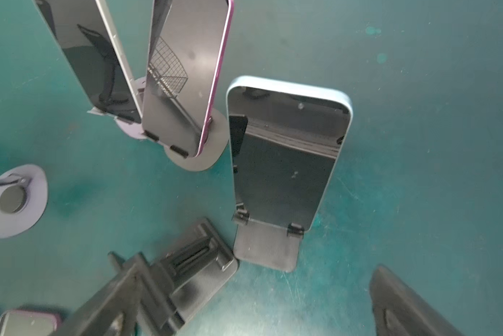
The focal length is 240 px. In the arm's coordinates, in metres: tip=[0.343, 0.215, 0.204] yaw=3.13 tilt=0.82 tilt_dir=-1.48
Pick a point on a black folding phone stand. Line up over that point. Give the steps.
Black folding phone stand: at (265, 248)
Spot straight below the gripper: (270, 251)
Error right in the image ≈ -0.005 m
Error up in the image ≈ 0.003 m
Image right, in the arm's axes = (cos(yaw), sin(yaw)) = (cos(3.13), sin(3.13)) = (-1.000, 0.012)
Image up, in the arm's axes = (-sin(yaw), cos(yaw)) = (-0.012, -1.000)
Move = error right × image right + error up × image up = -0.005 × (-1.000, 0.012) + 0.003 × (-0.012, -1.000) = (0.005, -0.003) m
Target = tip + move = (0.343, 0.215) + (0.005, -0.003) = (0.348, 0.212) m
Length of the move = √(0.005² + (-0.003)²) = 0.006 m
Lined up to begin with (within 0.02 m)? 0.006 < 0.02, so yes
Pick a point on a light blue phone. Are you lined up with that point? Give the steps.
Light blue phone: at (287, 156)
Spot straight below the gripper: (270, 251)
Error right in the image ≈ 0.017 m
Error up in the image ≈ 0.060 m
Image right, in the arm's axes = (cos(yaw), sin(yaw)) = (cos(3.13), sin(3.13)) = (-1.000, 0.012)
Image up, in the arm's axes = (-sin(yaw), cos(yaw)) = (-0.012, -1.000)
Move = error right × image right + error up × image up = 0.017 × (-1.000, 0.012) + 0.060 × (-0.012, -1.000) = (-0.018, -0.060) m
Target = tip + move = (0.343, 0.215) + (-0.018, -0.060) = (0.325, 0.155) m
Length of the move = √((-0.018)² + (-0.060)²) = 0.063 m
Lined up (within 0.02 m)? 0.063 ≥ 0.02, so no
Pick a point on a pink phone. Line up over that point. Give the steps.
Pink phone: at (189, 63)
Spot straight below the gripper: (270, 251)
Error right in the image ≈ -0.063 m
Error up in the image ≈ 0.147 m
Image right, in the arm's axes = (cos(yaw), sin(yaw)) = (cos(3.13), sin(3.13)) = (-1.000, 0.012)
Image up, in the arm's axes = (-sin(yaw), cos(yaw)) = (-0.012, -1.000)
Move = error right × image right + error up × image up = -0.063 × (-1.000, 0.012) + 0.147 × (-0.012, -1.000) = (0.061, -0.148) m
Target = tip + move = (0.343, 0.215) + (0.061, -0.148) = (0.404, 0.067) m
Length of the move = √(0.061² + (-0.148)²) = 0.160 m
Lined up to begin with (within 0.02 m)? 0.160 ≥ 0.02, so no
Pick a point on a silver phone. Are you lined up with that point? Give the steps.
Silver phone: at (75, 36)
Spot straight below the gripper: (270, 251)
Error right in the image ≈ -0.161 m
Error up in the image ≈ 0.167 m
Image right, in the arm's axes = (cos(yaw), sin(yaw)) = (cos(3.13), sin(3.13)) = (-1.000, 0.012)
Image up, in the arm's axes = (-sin(yaw), cos(yaw)) = (-0.012, -1.000)
Move = error right × image right + error up × image up = -0.161 × (-1.000, 0.012) + 0.167 × (-0.012, -1.000) = (0.159, -0.169) m
Target = tip + move = (0.343, 0.215) + (0.159, -0.169) = (0.502, 0.046) m
Length of the move = √(0.159² + (-0.169)²) = 0.232 m
Lined up (within 0.02 m)? 0.232 ≥ 0.02, so no
